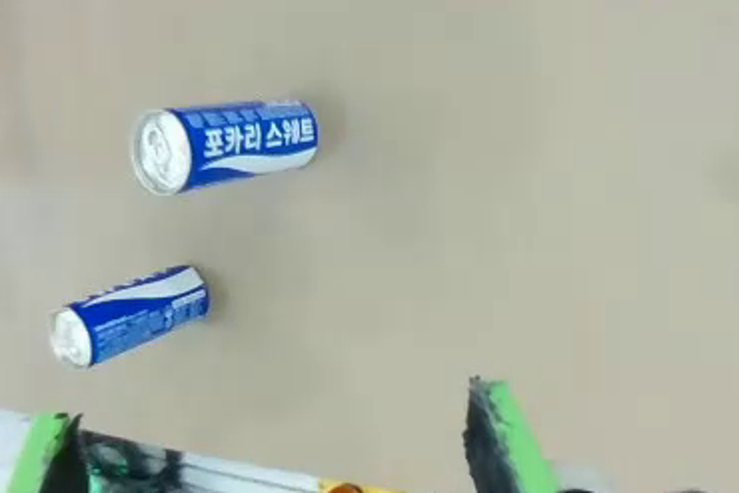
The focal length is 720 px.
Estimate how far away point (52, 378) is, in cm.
79.5
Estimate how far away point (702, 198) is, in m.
0.363
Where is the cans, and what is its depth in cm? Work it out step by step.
Location: (128, 312)
Endpoints: (118, 285), (141, 345)
Span in pixels = √((141 − 118)² + (345 − 285)²) = 64 px
True span ≈ 5.1 cm
Depth = focal length × true span / span in pixels = 720 × 5.1 / 64 = 57.4 cm
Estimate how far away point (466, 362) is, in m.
0.475
